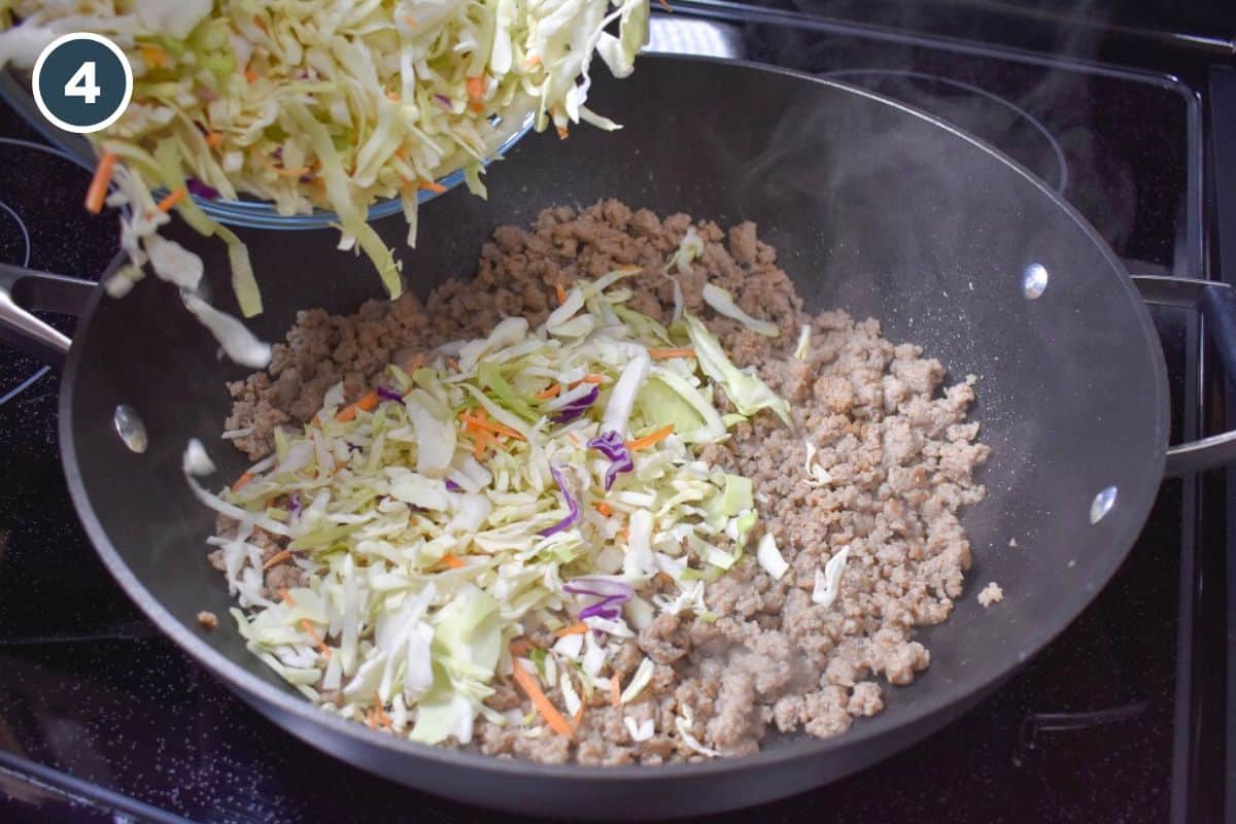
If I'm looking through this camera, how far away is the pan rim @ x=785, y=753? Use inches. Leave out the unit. 18.0
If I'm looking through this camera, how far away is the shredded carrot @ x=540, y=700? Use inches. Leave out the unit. 21.3
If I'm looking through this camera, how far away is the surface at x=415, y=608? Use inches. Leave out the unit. 21.9
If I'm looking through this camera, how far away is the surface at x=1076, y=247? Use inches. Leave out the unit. 23.1
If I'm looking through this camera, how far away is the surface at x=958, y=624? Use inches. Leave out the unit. 22.5
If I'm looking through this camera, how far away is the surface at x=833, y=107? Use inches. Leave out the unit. 25.4
